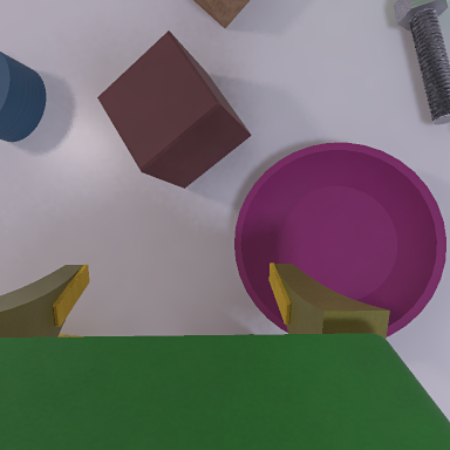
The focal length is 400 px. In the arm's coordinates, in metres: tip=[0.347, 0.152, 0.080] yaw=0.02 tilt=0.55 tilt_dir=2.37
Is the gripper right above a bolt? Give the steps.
Bolt: at (430, 55)
Going straight down, the gripper lands at: (219, 270)
Error right in the image: about 0.090 m
Error up in the image: about 0.081 m
Image right, in the arm's axes = (cos(yaw), sin(yaw)) = (cos(0.02), sin(0.02)) = (1.000, 0.020)
Image up, in the arm's axes = (-sin(yaw), cos(yaw)) = (-0.020, 1.000)
Move = error right * image right + error up * image up = 0.090 * (1.000, 0.020) + 0.081 * (-0.020, 1.000) = (0.088, 0.083) m
Goal = tip + move = (0.347, 0.152) + (0.088, 0.083) = (0.435, 0.235) m
Length of the move = sqrt(0.088^2 + 0.083^2) = 0.121 m
Lined up (within 0.02 m)? 0.121 >= 0.02, so no
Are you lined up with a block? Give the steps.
Block: at (172, 114)
Going straight down, the gripper lands at: (219, 270)
Error right in the image: about -0.004 m
Error up in the image: about 0.061 m
Image right, in the arm's axes = (cos(yaw), sin(yaw)) = (cos(0.02), sin(0.02)) = (1.000, 0.020)
Image up, in the arm's axes = (-sin(yaw), cos(yaw)) = (-0.020, 1.000)
Move = error right * image right + error up * image up = -0.004 * (1.000, 0.020) + 0.061 * (-0.020, 1.000) = (-0.005, 0.061) m
Goal = tip + move = (0.347, 0.152) + (-0.005, 0.061) = (0.342, 0.213) m
Length of the move = sqrt((-0.005)^2 + 0.061^2) = 0.061 m
Lined up (within 0.02 m)? 0.061 >= 0.02, so no
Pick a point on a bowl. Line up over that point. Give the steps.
Bowl: at (343, 230)
Going straight down, the gripper lands at: (219, 270)
Error right in the image: about 0.056 m
Error up in the image: about 0.017 m
Image right, in the arm's axes = (cos(yaw), sin(yaw)) = (cos(0.02), sin(0.02)) = (1.000, 0.020)
Image up, in the arm's axes = (-sin(yaw), cos(yaw)) = (-0.020, 1.000)
Move = error right * image right + error up * image up = 0.056 * (1.000, 0.020) + 0.017 * (-0.020, 1.000) = (0.056, 0.018) m
Goal = tip + move = (0.347, 0.152) + (0.056, 0.018) = (0.403, 0.170) m
Length of the move = sqrt(0.056^2 + 0.018^2) = 0.059 m
Lined up to begin with (within 0.02 m)? 0.059 >= 0.02, so no
